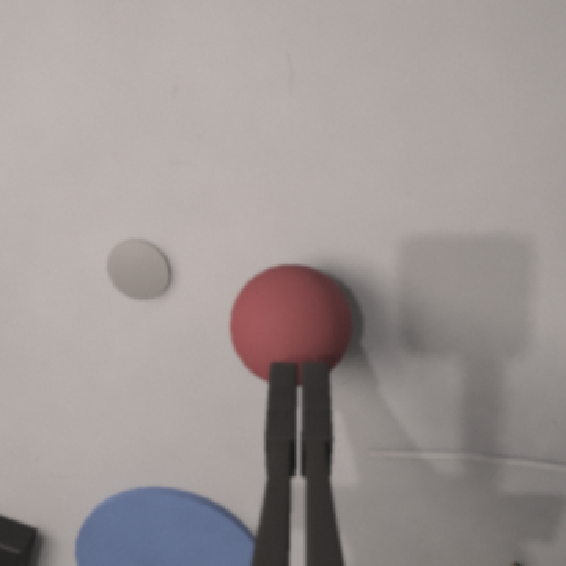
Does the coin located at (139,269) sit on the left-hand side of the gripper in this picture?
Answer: yes
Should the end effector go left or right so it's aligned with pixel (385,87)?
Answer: right
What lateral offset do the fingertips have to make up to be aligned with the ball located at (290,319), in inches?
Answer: left 0.1 inches
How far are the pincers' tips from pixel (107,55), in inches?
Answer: 4.6 inches
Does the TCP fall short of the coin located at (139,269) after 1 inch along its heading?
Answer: yes
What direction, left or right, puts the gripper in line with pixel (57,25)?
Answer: left
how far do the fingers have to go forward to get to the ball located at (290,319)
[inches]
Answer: 0.6 inches
